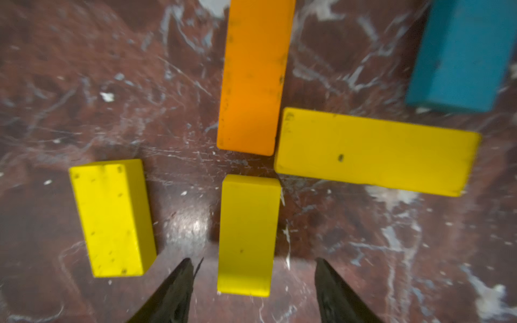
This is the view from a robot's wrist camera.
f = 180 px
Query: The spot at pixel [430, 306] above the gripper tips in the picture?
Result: no
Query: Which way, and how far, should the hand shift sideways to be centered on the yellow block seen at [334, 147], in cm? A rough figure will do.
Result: 4 to the right
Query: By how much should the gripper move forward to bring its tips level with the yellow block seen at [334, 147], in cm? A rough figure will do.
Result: 2
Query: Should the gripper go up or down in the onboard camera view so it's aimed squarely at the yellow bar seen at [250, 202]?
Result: up
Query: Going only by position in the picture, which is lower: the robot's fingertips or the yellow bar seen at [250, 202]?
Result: the robot's fingertips
